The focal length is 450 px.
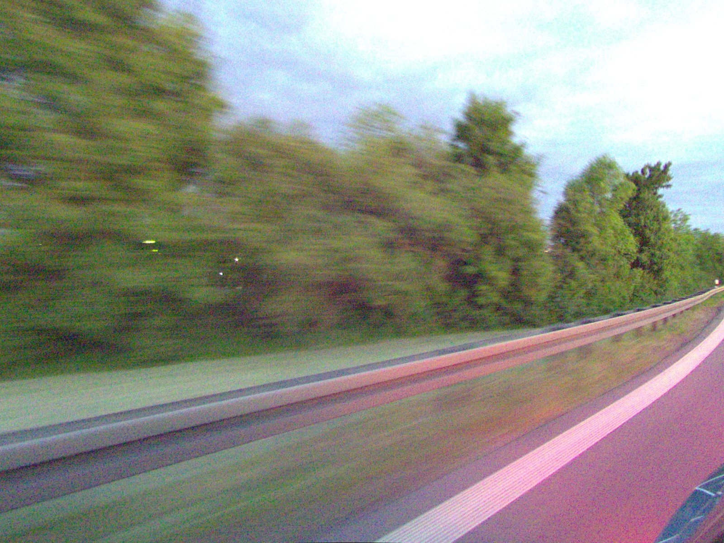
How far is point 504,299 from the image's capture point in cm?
1715

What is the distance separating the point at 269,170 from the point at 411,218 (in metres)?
4.63

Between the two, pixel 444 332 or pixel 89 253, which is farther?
pixel 444 332

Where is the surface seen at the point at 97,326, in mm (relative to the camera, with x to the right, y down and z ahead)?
(-5882, 1184, 9808)

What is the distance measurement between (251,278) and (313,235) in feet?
8.55

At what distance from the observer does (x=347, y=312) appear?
15.3 m

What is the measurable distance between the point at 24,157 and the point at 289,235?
6.45 metres

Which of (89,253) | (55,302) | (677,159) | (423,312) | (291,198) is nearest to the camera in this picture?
(55,302)

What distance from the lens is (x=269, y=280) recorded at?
1219cm

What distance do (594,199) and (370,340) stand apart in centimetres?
1469

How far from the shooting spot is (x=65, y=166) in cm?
998

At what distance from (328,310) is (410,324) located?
3.50 meters

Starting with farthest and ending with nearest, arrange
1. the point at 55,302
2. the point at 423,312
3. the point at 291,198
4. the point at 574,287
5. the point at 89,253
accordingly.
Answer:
the point at 574,287, the point at 423,312, the point at 291,198, the point at 89,253, the point at 55,302

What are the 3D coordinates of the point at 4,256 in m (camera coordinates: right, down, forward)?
(-7.97, -0.32, 9.77)

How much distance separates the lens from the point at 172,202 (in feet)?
33.6

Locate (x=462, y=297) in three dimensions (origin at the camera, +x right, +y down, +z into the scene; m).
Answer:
(3.67, 0.91, 16.52)

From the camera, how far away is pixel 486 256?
15501mm

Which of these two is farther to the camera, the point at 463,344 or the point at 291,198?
the point at 291,198

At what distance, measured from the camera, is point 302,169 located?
1275cm

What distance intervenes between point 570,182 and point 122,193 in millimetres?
22752

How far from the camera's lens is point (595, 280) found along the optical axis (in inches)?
843

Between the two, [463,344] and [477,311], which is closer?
[463,344]

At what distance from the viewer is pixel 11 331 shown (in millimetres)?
10476
